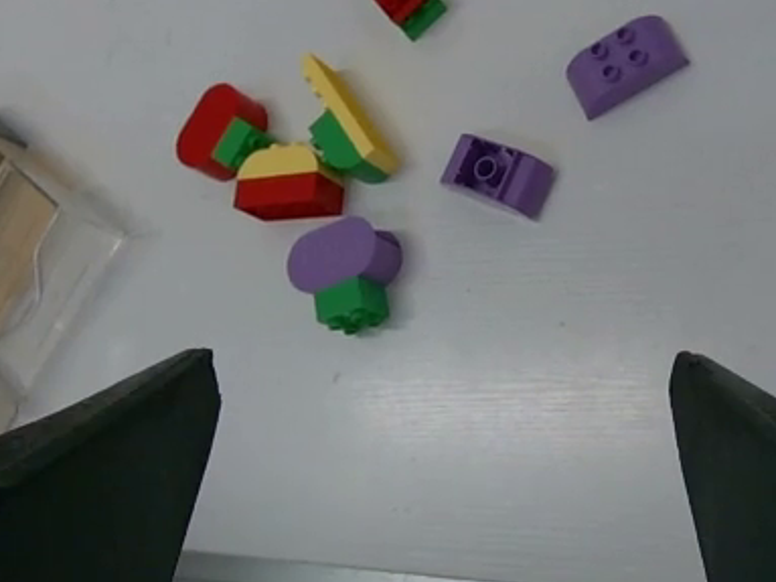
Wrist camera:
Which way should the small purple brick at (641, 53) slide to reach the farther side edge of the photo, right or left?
Left.

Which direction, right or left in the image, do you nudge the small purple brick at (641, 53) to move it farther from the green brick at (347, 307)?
Right.

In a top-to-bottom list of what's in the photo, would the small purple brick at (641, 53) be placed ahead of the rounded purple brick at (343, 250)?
Yes.

